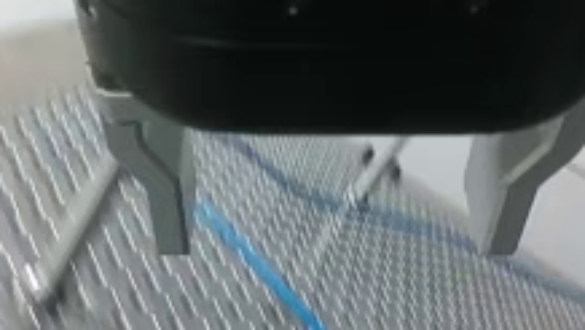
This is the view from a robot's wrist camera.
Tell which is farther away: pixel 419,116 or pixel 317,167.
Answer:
pixel 317,167
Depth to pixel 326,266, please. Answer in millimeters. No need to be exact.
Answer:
481
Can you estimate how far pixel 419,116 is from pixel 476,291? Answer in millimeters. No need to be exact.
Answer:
529
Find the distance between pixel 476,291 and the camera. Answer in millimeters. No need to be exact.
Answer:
598
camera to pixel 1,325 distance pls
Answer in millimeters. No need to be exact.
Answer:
285
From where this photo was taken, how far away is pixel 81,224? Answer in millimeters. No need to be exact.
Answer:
303
